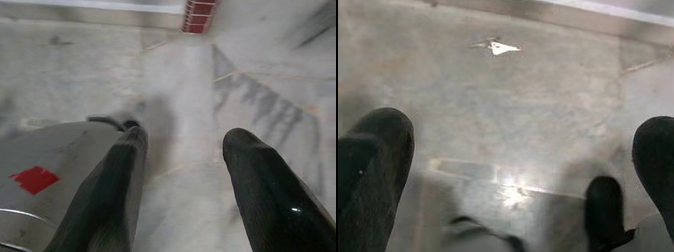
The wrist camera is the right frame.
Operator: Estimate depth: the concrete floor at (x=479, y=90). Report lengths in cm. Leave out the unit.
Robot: 67.3
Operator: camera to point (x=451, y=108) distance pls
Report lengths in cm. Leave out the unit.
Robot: 66.4
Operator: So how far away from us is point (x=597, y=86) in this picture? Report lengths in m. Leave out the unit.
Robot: 0.702
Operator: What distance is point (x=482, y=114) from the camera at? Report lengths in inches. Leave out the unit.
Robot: 26.4
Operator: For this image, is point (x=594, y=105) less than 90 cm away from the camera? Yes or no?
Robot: yes
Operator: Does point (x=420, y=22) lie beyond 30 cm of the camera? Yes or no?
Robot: yes
